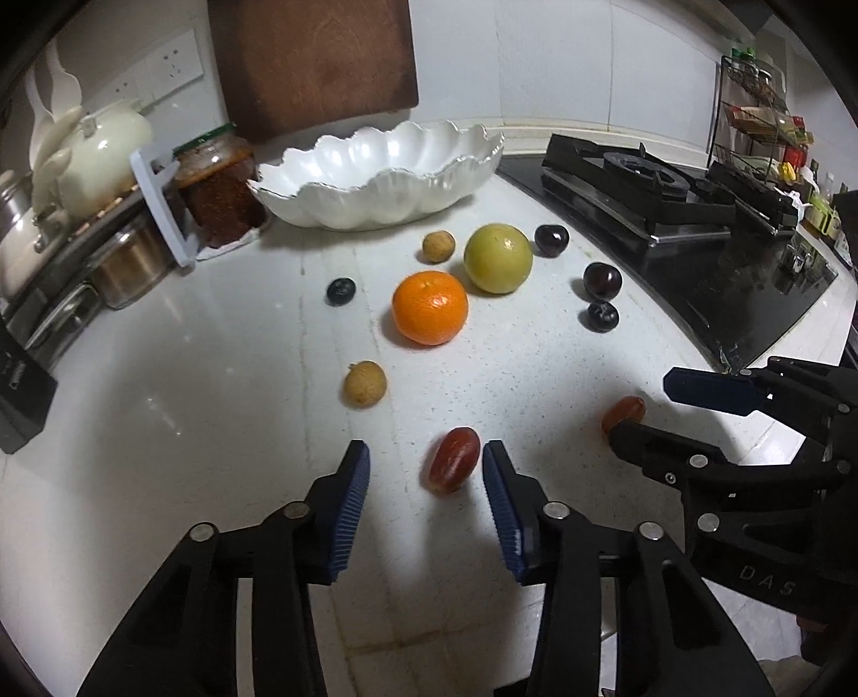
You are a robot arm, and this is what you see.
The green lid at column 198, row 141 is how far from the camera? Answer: Around 22.7 centimetres
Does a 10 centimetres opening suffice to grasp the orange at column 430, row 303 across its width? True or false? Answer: True
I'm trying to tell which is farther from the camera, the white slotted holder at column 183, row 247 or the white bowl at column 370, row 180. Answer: The white slotted holder
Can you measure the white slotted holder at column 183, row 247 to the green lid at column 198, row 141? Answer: Around 12.3 centimetres
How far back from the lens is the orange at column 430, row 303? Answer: Around 17.5 centimetres
